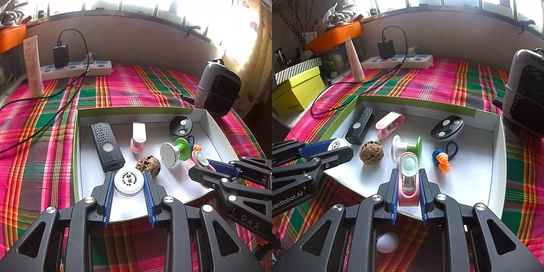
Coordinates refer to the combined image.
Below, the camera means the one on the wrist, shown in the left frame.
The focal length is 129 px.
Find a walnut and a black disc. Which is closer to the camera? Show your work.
Walnut: at (148, 165), depth ~ 13.9 cm
Black disc: at (181, 126), depth ~ 20.3 cm
Compare the depths: 13.9 < 20.3
Closer to the camera: walnut
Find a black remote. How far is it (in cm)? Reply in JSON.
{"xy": [107, 146], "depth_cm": 15.1}
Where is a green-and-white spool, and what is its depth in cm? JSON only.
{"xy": [174, 149], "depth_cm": 14.9}
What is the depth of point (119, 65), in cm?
39.3
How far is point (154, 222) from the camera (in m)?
0.065
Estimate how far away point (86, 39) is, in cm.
34.7
